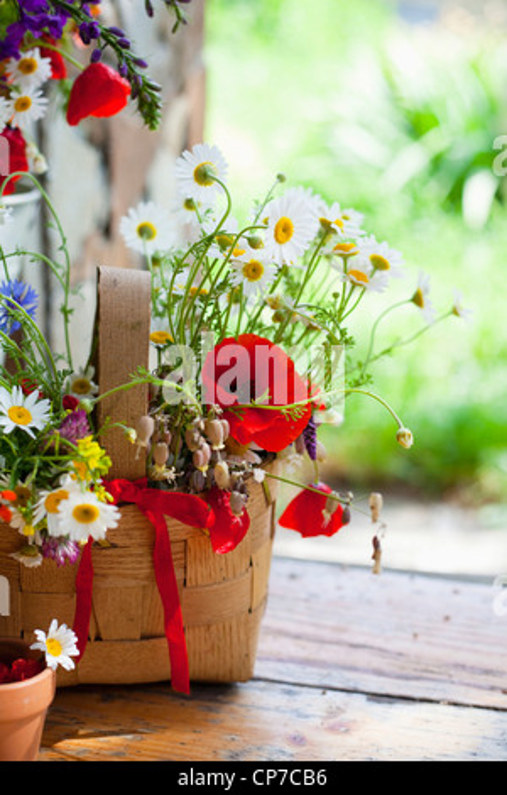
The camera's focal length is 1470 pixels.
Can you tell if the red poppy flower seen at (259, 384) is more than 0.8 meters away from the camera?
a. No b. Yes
b

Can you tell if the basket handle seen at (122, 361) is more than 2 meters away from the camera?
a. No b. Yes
a

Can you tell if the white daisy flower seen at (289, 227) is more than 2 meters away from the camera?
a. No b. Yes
a

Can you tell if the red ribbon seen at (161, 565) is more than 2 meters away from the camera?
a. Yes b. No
b

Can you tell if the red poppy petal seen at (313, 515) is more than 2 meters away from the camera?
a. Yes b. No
b

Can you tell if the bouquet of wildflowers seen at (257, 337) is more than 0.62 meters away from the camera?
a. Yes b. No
a

